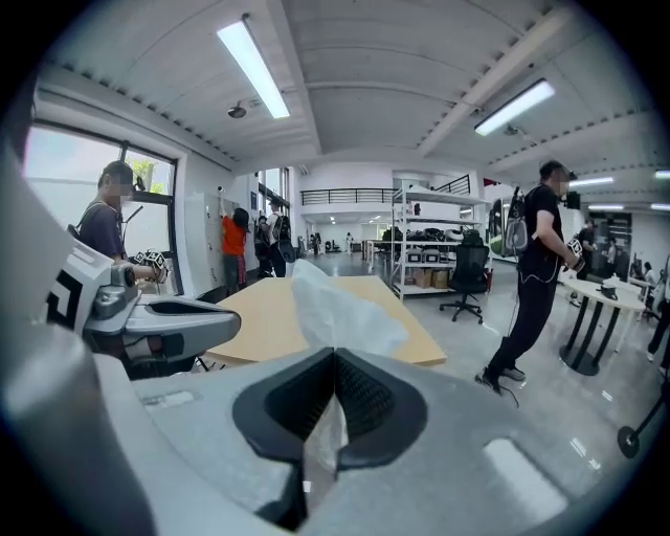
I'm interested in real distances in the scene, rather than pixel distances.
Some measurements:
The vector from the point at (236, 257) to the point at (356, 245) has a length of 441.3 cm.
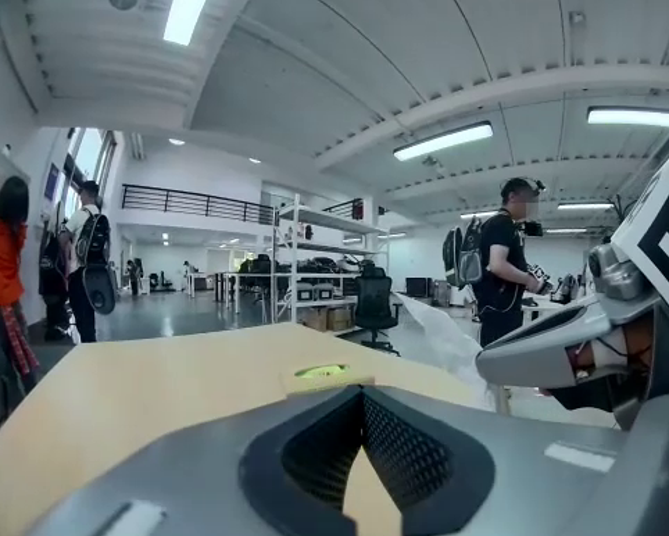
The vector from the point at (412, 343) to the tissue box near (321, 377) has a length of 283.0 cm.
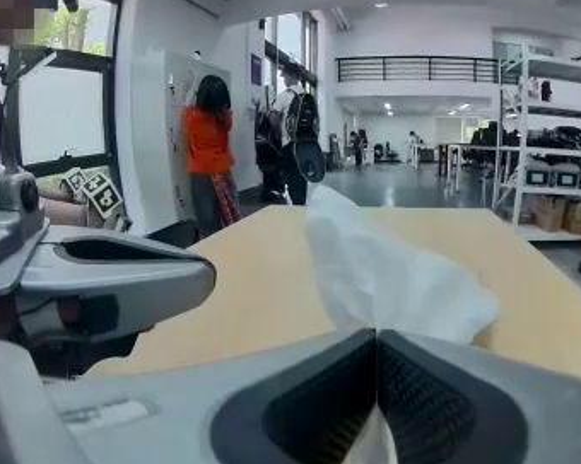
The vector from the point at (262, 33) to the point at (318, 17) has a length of 236.9 cm.
